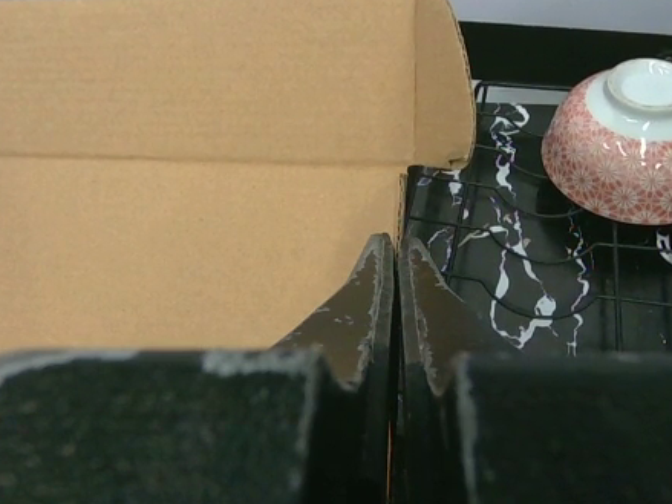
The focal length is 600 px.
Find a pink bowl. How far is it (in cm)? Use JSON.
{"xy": [639, 137], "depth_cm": 33.2}
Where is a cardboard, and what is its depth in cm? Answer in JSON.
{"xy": [156, 170], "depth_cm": 21.2}
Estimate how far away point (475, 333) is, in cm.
8.6
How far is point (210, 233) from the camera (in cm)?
20.2
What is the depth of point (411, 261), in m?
0.12
